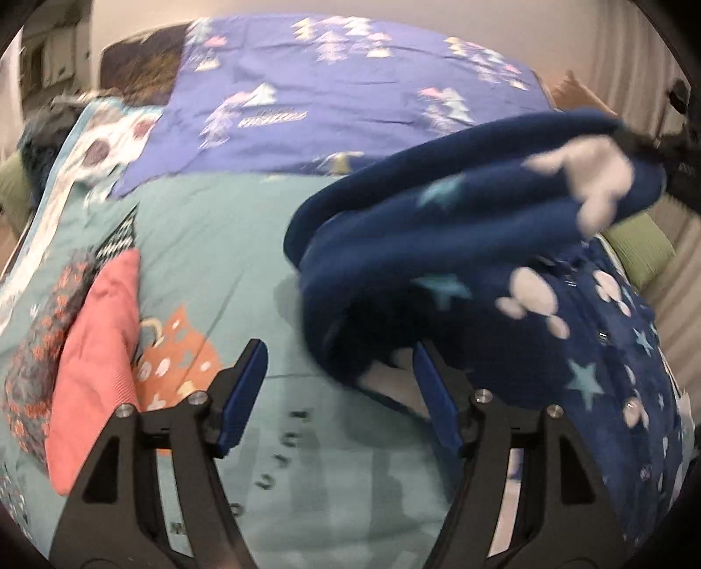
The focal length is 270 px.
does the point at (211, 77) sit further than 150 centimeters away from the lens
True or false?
false
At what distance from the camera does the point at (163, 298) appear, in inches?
That's 9 inches.
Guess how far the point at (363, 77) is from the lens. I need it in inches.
Roughly 25 inches from the viewpoint.
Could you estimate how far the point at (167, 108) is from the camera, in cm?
Maybe 60 centimeters.
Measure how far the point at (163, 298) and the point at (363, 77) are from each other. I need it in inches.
About 31 inches.
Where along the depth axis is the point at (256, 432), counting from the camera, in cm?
13 centimeters.
